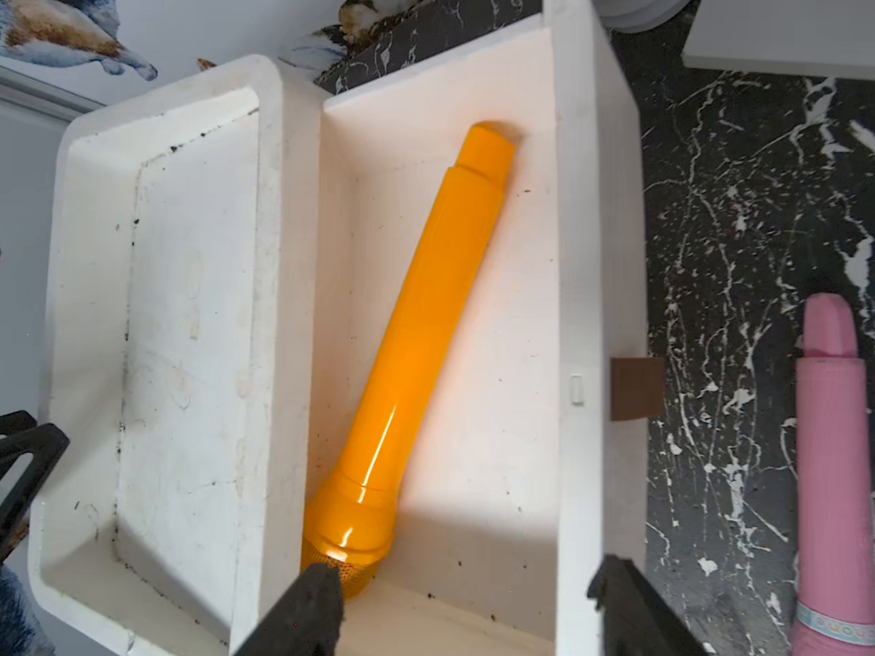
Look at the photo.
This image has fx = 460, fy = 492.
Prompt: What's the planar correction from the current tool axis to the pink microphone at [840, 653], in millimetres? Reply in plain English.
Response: To center the pink microphone at [840, 653] on the tool axis, the gripper moves 195 millimetres to the right and 165 millimetres down.

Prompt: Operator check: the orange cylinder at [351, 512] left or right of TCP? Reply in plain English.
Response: With the gripper as reference, the orange cylinder at [351, 512] sits to the left.

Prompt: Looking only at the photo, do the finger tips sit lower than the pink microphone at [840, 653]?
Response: No.

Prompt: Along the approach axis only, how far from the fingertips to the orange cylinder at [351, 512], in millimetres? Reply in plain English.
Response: The remaining forward travel before the fingers are even with the orange cylinder at [351, 512] is 102 millimetres.

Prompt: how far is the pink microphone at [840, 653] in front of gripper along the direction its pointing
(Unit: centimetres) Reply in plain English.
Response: In the gripper's forward direction, the gap from the tips to the pink microphone at [840, 653] measures 8.2 centimetres.

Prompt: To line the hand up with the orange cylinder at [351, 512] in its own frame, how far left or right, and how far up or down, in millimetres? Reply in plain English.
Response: Aligning the claw with the orange cylinder at [351, 512] in the gripper's own frame takes 61 millimetres to the left and 92 millimetres down.

